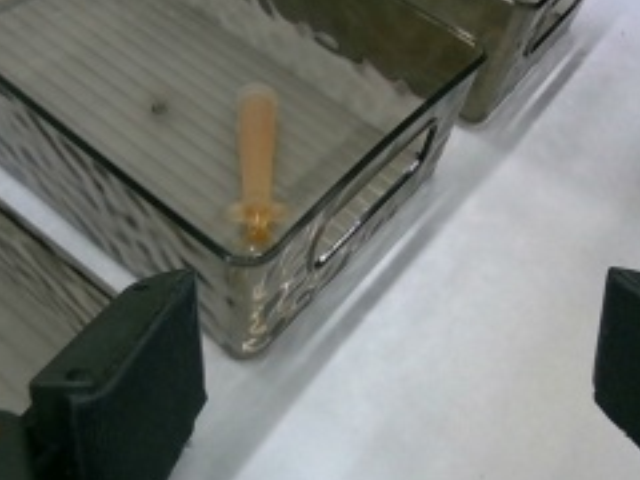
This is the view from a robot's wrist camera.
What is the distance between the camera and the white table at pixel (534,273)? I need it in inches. 10.9 inches
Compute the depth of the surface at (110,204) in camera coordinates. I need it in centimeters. 20.9 centimeters
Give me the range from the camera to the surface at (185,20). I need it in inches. 13.7 inches
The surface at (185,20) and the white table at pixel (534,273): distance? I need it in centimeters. 24.6 centimeters
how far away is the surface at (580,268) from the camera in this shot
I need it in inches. 11.1 inches
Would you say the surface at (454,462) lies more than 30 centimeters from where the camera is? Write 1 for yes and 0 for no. 0
